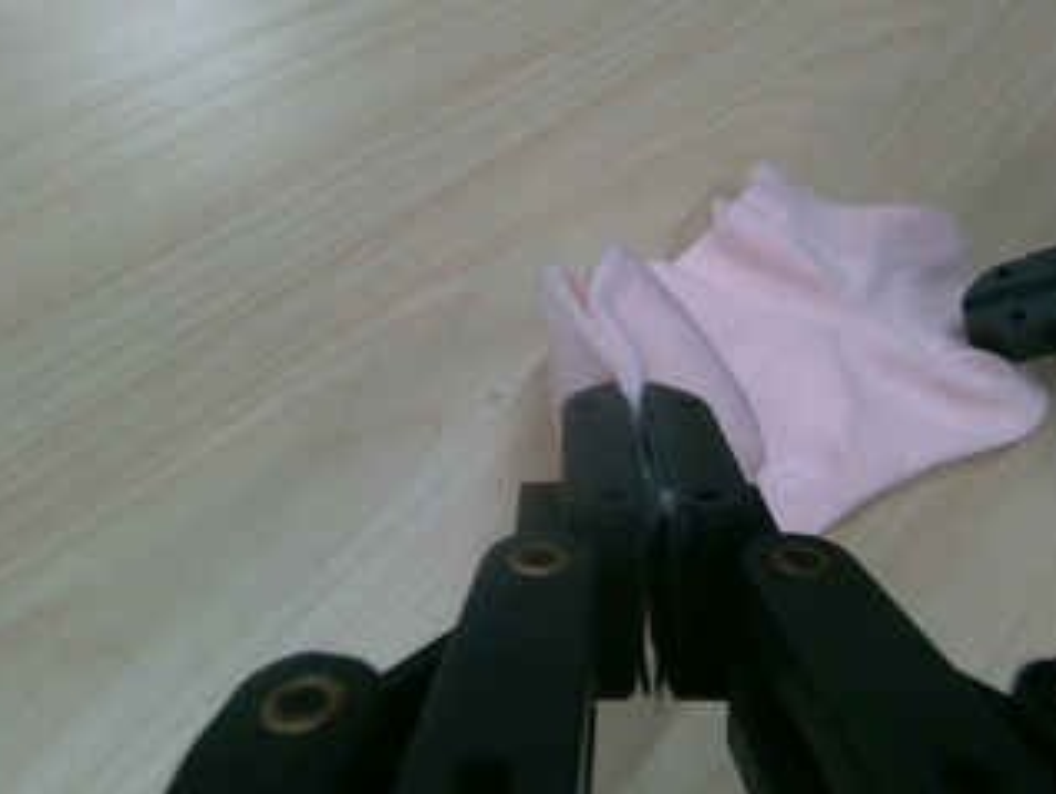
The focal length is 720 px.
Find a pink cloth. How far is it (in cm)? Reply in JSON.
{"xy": [798, 323], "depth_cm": 19.5}
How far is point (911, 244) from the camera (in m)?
0.206
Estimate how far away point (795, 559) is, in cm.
7.2
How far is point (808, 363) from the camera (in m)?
0.191
